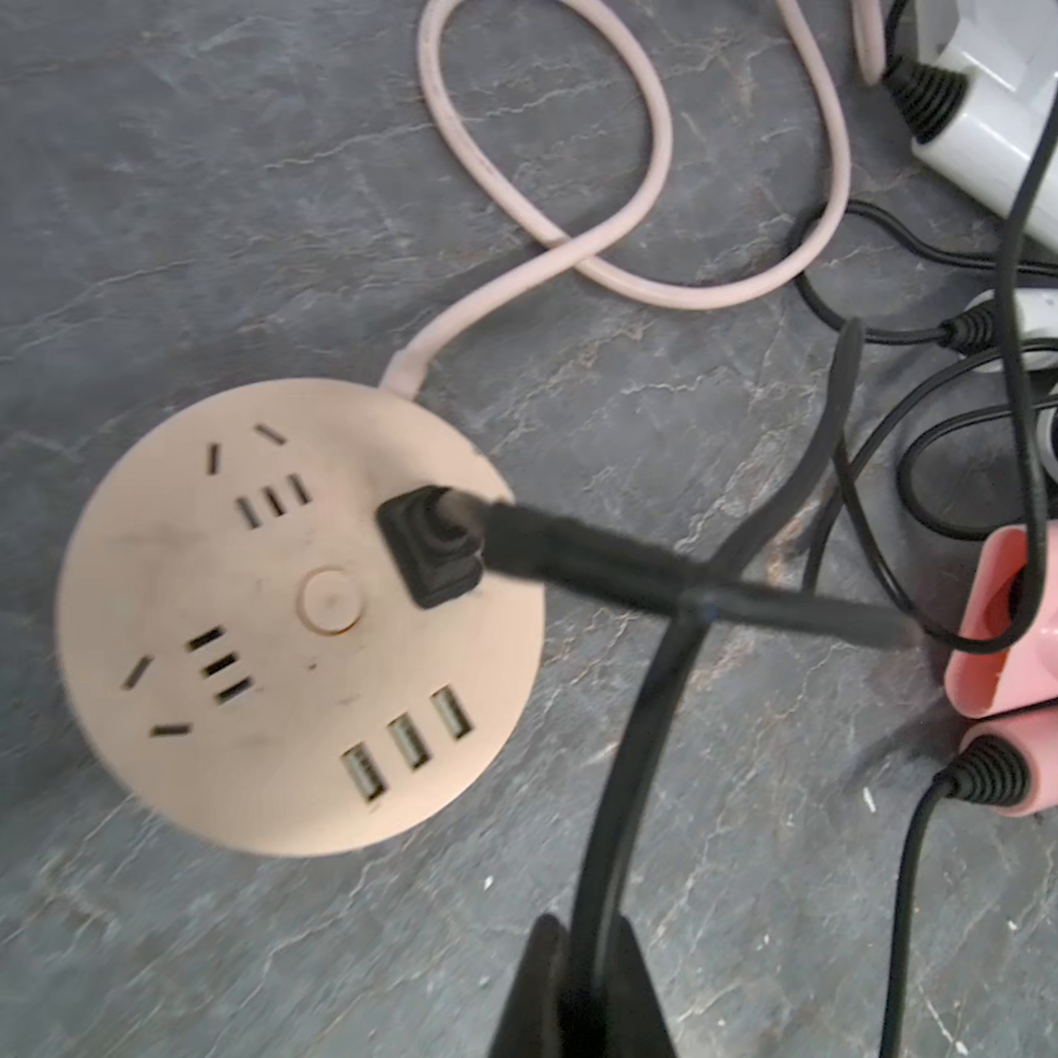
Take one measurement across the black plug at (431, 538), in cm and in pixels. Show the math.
Actual span ≈ 2.7 cm
Edges: (410, 492), (458, 595)
Span in pixels = √((458 - 410)² + (595 - 492)²) = 114 px
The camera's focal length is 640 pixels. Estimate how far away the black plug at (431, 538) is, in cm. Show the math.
Distance = focal length · actual span / span in pixels = 640 · 2.7 / 114 = 15.2 cm
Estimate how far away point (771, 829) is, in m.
0.221
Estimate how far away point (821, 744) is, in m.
0.234
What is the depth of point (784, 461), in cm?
25.0
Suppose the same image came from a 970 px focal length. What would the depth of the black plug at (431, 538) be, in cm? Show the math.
Distance = focal length · actual span / span in pixels = 970 · 2.7 / 114 = 23.0 cm
